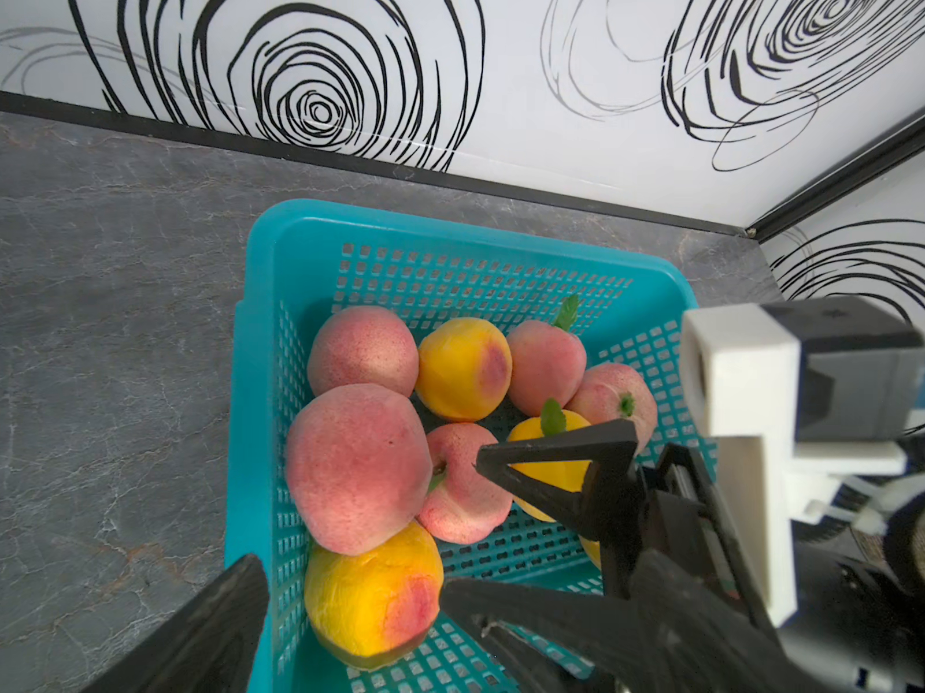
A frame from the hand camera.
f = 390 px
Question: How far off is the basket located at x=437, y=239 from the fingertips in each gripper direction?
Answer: left by 0.007 m, up by 0.034 m, forward by 0.193 m

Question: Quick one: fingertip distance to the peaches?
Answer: approximately 0.171 m

